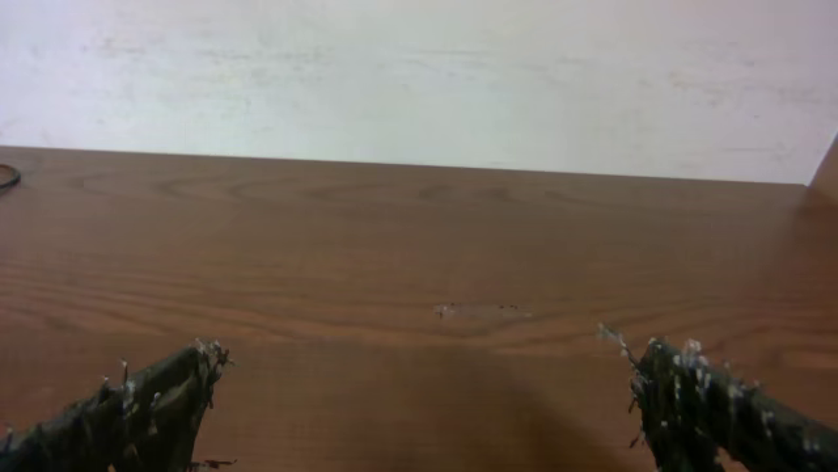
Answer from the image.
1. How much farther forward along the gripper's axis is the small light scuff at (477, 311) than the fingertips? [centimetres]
22.8
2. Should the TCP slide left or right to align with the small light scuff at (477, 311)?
right
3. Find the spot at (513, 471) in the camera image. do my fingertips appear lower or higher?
higher
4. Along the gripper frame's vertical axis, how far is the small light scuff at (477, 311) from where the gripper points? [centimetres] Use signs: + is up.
-13.6
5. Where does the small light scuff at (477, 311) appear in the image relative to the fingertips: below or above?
above
